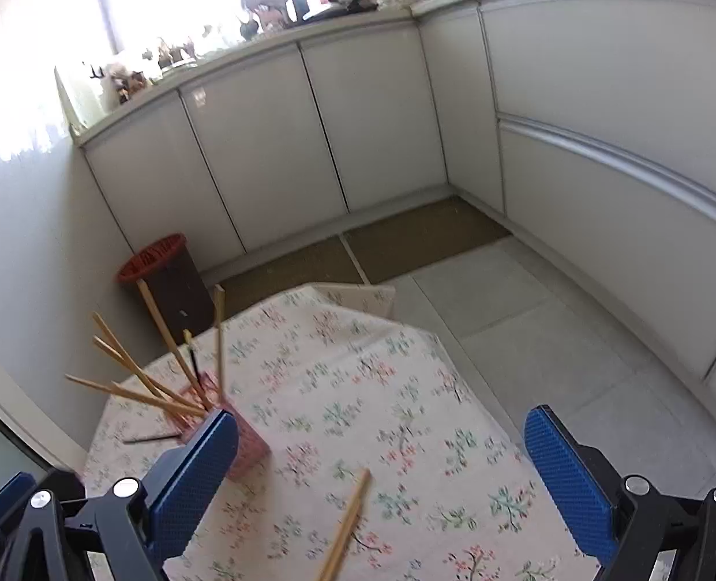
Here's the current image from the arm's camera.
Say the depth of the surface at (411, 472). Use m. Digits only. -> 0.320
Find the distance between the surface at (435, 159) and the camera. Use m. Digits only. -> 1.252
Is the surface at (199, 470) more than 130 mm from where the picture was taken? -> no
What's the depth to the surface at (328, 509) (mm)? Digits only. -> 308
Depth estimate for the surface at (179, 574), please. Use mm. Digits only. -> 264
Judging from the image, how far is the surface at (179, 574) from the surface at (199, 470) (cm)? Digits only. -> 36.4
